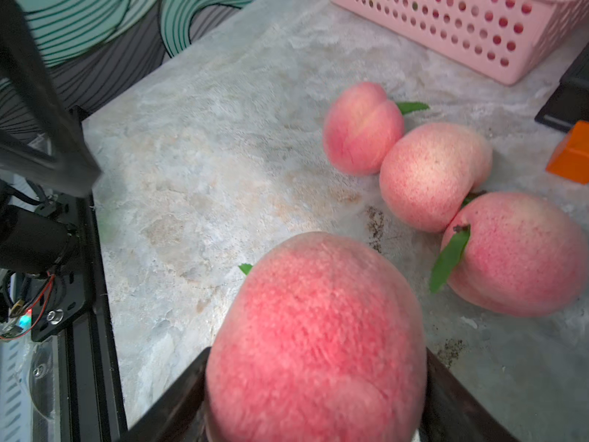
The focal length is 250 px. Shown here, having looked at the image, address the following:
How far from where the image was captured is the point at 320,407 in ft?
0.203

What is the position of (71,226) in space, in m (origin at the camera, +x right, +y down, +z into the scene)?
(-0.283, 0.006, 0.336)

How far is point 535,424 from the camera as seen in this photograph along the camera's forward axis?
145 millimetres

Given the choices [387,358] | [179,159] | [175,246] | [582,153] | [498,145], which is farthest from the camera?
[179,159]

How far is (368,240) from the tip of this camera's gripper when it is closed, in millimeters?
144

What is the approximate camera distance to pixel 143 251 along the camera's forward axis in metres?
0.304

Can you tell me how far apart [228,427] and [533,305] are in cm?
16.4

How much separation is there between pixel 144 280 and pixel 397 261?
267 millimetres

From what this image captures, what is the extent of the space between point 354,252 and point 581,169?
0.742 ft

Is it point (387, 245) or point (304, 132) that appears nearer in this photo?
point (387, 245)

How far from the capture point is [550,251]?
0.395ft

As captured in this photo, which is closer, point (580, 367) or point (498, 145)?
point (580, 367)

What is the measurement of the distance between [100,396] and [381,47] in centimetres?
47.7

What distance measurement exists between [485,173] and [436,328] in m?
0.110

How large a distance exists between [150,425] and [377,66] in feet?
1.187

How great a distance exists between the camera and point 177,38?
50.5 centimetres

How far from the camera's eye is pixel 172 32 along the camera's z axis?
19.52 inches

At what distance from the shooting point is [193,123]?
37.1cm

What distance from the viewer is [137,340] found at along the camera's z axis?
25.9 centimetres

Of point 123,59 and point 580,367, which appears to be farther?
point 123,59

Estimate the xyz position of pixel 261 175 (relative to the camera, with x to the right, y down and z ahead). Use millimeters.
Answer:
(-37, -50, 293)

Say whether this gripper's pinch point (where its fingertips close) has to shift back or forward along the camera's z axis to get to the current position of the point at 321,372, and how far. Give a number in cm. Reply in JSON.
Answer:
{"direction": "back", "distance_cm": 3.1}

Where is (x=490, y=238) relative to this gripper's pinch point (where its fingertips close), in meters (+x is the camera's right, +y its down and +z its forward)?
(0.105, -0.040, 0.039)

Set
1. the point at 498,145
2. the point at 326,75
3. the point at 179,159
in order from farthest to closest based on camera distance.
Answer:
the point at 179,159
the point at 326,75
the point at 498,145

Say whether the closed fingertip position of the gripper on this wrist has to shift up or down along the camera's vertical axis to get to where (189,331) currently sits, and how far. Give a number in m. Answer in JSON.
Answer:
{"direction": "down", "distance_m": 0.048}

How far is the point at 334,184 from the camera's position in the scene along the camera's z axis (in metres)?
0.258

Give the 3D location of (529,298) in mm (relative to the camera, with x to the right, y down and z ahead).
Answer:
(130, 40, 128)
